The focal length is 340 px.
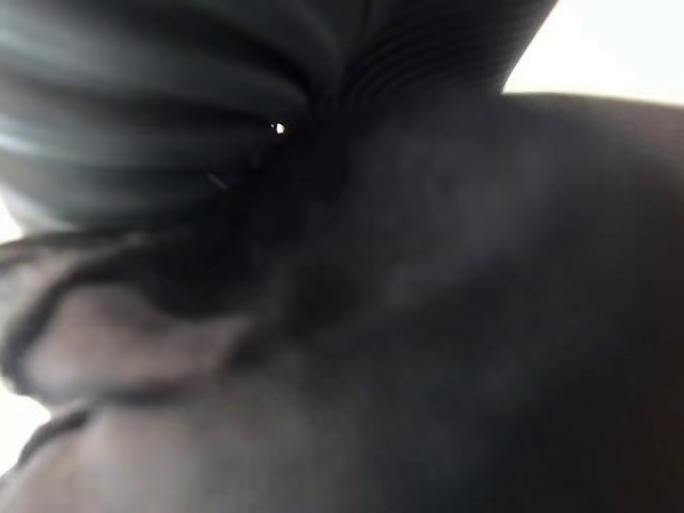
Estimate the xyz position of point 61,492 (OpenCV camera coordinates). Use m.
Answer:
(-0.048, 0.040, 0.061)

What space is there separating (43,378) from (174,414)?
0.028 metres

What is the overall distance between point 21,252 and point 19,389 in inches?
1.25

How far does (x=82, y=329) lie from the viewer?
0.068 metres

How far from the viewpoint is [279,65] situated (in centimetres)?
6.9

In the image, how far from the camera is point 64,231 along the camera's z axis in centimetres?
7.3

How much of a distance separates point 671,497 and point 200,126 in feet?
0.455

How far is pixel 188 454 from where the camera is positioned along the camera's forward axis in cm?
7.7

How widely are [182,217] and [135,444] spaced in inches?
1.86

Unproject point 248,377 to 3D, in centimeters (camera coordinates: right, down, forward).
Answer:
(-1.9, 2.5, 8.1)

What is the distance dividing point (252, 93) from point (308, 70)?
1.5 centimetres

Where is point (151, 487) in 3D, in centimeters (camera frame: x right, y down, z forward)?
(-3.5, 4.3, 6.8)

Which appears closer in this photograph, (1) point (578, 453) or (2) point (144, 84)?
(2) point (144, 84)

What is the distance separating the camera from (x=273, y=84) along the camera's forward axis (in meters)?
0.070

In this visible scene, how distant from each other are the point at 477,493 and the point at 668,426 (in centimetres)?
5.6

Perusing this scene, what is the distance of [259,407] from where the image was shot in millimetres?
84

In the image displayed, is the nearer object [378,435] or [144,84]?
[144,84]

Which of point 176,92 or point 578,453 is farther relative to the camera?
point 578,453

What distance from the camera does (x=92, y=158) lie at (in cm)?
6.3

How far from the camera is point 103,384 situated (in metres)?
0.065

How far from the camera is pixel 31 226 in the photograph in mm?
70
